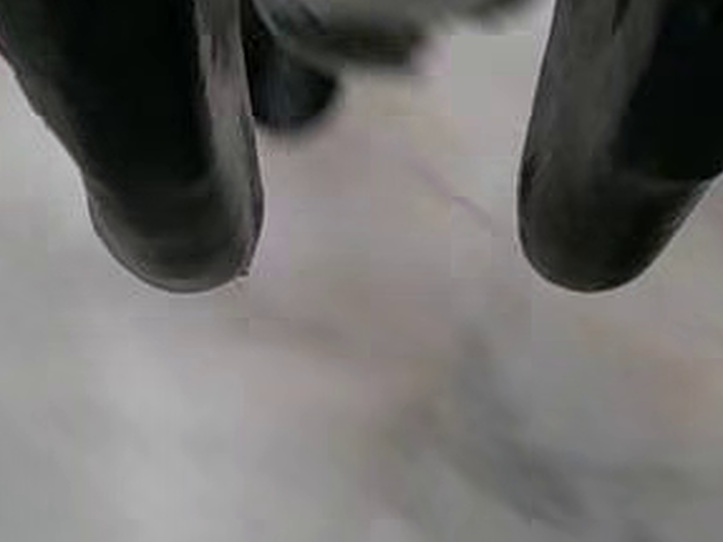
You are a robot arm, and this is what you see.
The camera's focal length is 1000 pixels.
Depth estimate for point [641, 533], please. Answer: About 634 mm.
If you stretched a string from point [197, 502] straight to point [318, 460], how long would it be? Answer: About 77 mm.
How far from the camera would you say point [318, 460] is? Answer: About 605 mm.
